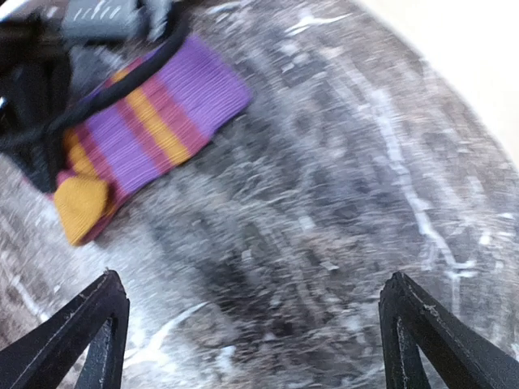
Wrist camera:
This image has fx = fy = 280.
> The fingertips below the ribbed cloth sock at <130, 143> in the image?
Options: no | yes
yes
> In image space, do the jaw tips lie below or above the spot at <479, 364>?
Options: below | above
above
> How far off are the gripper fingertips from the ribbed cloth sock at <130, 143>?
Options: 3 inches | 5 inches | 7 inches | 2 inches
5 inches
